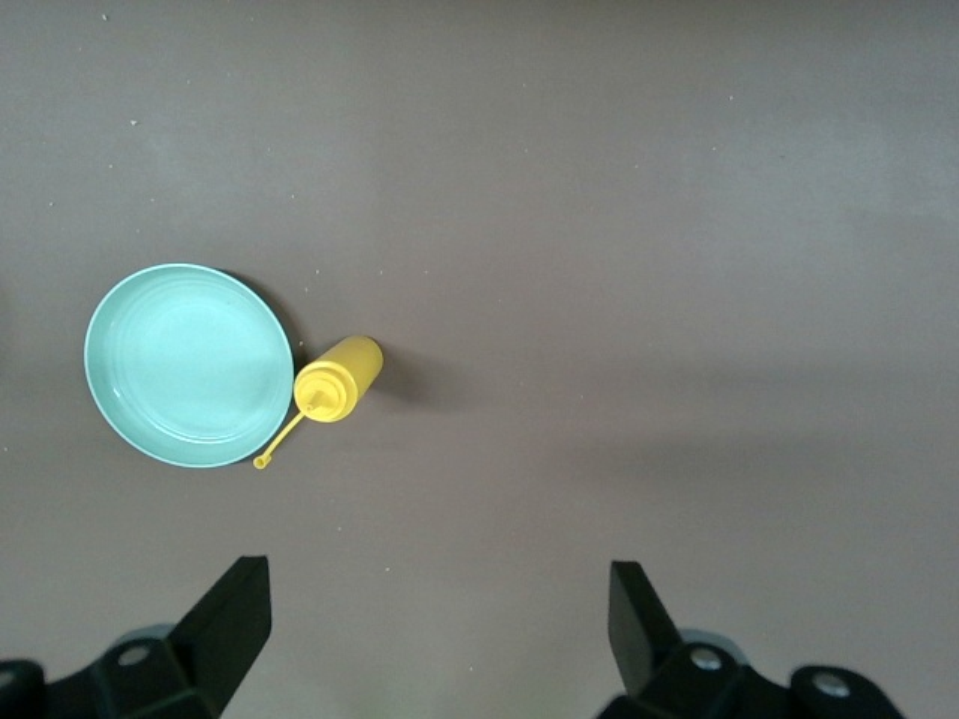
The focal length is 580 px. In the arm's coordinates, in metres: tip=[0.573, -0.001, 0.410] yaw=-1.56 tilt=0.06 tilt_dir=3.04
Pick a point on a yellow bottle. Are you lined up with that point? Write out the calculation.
Yellow bottle: at (331, 382)
Going straight down, the gripper lands at: (470, 351)
Gap right in the image ≈ -0.100 m
Gap up in the image ≈ 0.000 m
Image right, in the arm's axes = (cos(yaw), sin(yaw)) = (cos(-1.56), sin(-1.56)) = (0.011, -1.000)
Image up, in the arm's axes = (-sin(yaw), cos(yaw)) = (1.000, 0.011)
Move = gap right · image right + gap up · image up = -0.100 · (0.011, -1.000) + 0.000 · (1.000, 0.011) = (-0.001, 0.100) m
New position = tip + move = (0.573, -0.001) + (-0.001, 0.100) = (0.572, 0.099) m
Distance to move = √((-0.001)² + 0.100²) = 0.100 m
Lined up (within 0.02 m)? 0.100 ≥ 0.02, so no
